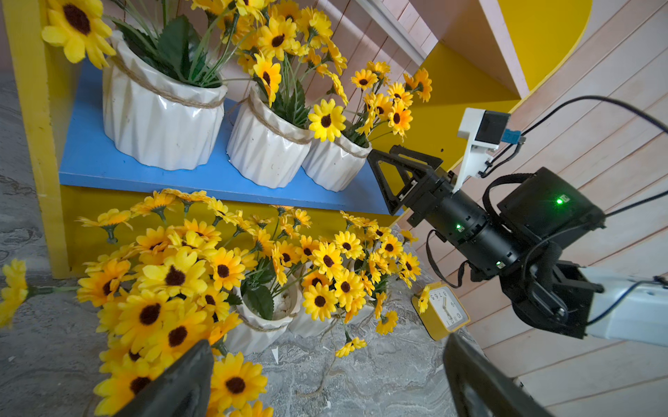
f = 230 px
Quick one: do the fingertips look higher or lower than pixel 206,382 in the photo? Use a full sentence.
The fingertips are higher in the photo.
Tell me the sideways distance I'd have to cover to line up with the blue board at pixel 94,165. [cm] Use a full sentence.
The side-to-side move that centers the gripper on the blue board at pixel 94,165 is 18.6cm to the left.
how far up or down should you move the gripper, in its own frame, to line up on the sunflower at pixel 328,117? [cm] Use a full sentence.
For the arm to point straight at the sunflower at pixel 328,117, its up/down shift in gripper coordinates is 6.2cm up.
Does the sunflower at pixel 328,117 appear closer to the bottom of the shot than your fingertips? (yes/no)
No.
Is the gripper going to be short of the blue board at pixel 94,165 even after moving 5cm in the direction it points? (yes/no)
yes
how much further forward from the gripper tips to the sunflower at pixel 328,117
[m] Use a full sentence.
In the gripper's forward direction, the gap from the tips to the sunflower at pixel 328,117 measures 0.189m.
